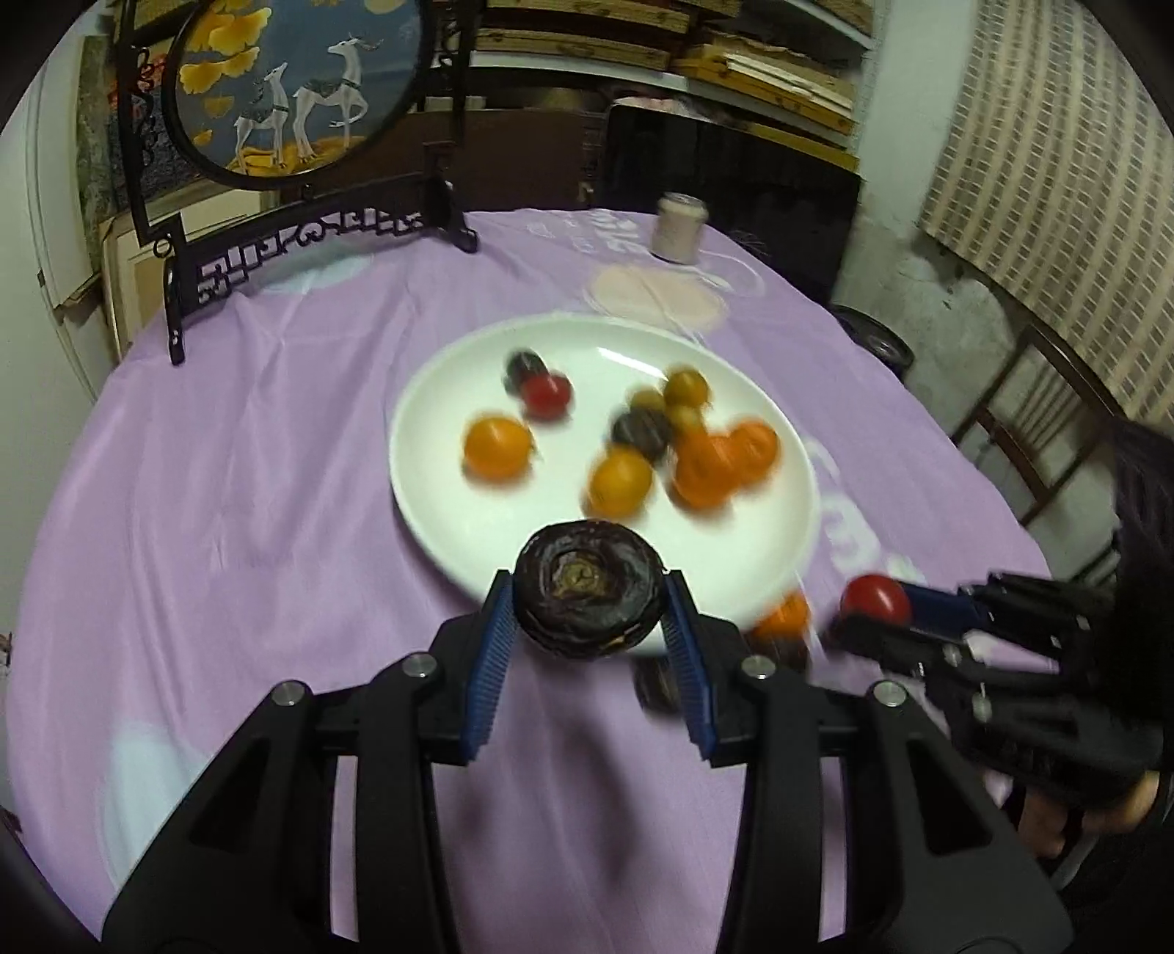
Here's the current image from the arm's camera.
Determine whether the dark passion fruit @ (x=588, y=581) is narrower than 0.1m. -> Yes.
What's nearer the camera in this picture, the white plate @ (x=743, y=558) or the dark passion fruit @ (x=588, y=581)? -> Pretty sure it's the dark passion fruit.
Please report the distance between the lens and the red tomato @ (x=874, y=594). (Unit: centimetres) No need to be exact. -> I'd estimate 14cm.
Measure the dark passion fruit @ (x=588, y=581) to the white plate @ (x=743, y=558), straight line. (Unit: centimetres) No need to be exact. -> Approximately 16cm.
